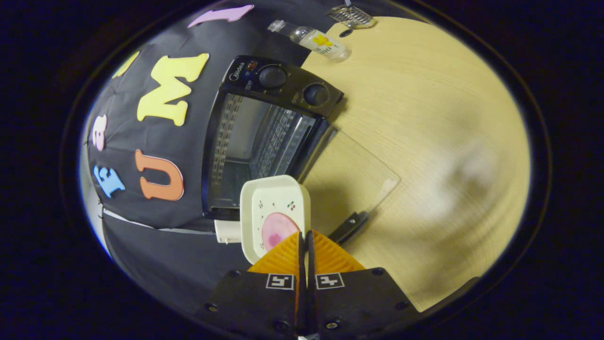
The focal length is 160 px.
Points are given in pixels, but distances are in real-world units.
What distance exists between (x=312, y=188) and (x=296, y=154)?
0.081m

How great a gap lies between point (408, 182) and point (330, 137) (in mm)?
165

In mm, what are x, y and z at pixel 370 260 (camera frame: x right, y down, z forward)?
(100, 144, 169)

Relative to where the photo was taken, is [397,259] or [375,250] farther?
[375,250]

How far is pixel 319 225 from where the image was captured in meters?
0.268

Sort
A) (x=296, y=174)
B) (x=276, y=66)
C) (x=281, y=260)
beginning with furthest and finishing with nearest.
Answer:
(x=296, y=174)
(x=276, y=66)
(x=281, y=260)

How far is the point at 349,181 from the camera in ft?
0.690

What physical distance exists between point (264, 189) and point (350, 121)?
0.184 meters

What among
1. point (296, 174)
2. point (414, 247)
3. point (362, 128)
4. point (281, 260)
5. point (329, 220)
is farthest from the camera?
point (296, 174)

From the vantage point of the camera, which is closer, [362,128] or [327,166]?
[362,128]

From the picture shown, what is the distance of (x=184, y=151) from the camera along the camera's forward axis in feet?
1.720

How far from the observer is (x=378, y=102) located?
0.175 m

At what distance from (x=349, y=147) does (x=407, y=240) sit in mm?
169

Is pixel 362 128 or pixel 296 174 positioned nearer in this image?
pixel 362 128

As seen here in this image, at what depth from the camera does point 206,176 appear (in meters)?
0.238

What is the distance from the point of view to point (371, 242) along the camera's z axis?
173 millimetres

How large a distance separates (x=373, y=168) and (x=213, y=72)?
63.4cm

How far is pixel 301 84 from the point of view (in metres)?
0.182

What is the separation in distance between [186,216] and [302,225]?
1.002 metres

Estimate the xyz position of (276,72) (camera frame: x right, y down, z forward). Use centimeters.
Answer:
(-3.4, -15.2, 15.4)

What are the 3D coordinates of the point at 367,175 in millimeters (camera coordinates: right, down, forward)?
(86, 3, 184)

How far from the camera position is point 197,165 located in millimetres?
596

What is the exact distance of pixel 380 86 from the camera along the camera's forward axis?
6.72 inches
